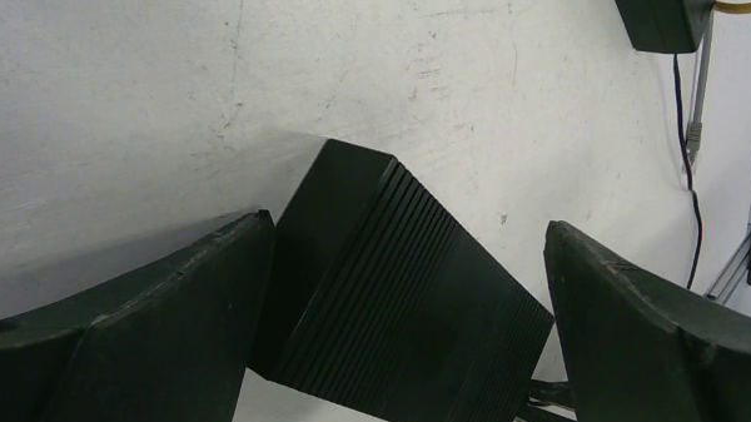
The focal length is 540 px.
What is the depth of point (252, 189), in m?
0.149
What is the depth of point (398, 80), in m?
0.184
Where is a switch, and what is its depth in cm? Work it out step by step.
Pixel: (399, 311)
Edges: (366, 413), (440, 202)
Apparent span = √((440 − 366)² + (413 − 202)²) = 224 px
Real span ≈ 6.5 cm
Depth = focal length × real span ÷ apparent span = 540 × 6.5 ÷ 224 = 15.7 cm
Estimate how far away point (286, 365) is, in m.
0.132
